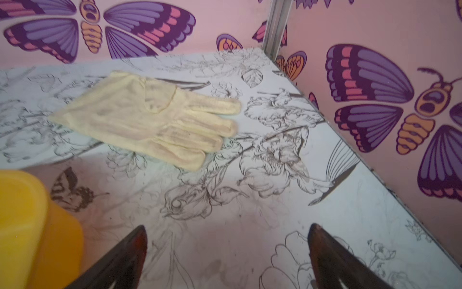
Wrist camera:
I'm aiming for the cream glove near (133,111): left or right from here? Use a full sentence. For alignment with the cream glove near (133,111), the direction of travel is left.
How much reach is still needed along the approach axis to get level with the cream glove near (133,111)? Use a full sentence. The remaining forward travel before the fingers are even with the cream glove near (133,111) is 175 millimeters.
